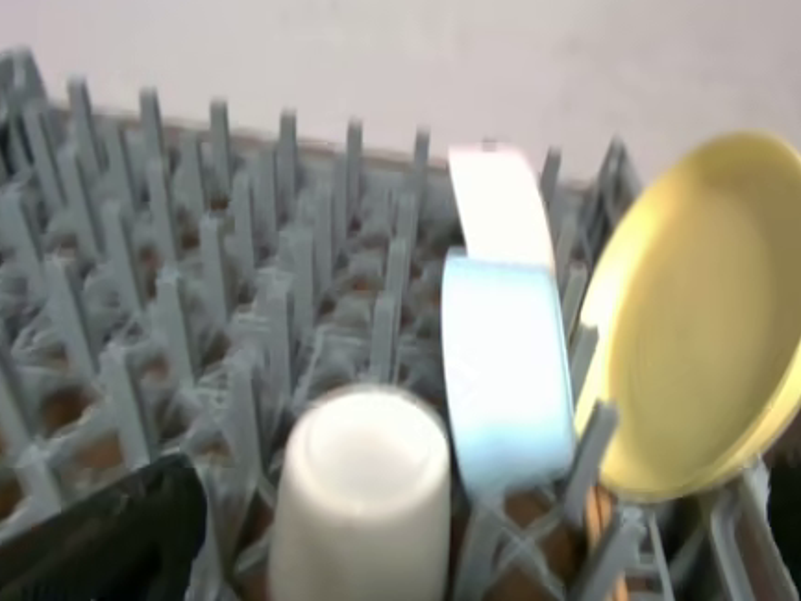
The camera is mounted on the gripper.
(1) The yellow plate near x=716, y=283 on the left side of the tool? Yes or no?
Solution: no
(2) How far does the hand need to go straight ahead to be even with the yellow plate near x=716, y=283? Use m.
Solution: 0.196m
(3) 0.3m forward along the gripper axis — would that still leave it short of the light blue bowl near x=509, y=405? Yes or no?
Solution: no
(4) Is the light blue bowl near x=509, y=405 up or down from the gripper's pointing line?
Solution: down
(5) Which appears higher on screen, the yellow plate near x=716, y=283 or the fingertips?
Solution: the yellow plate near x=716, y=283
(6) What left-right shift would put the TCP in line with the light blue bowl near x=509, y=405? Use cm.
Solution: right: 1.2cm
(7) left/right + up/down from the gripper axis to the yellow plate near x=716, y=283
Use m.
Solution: right: 0.119m, then down: 0.067m
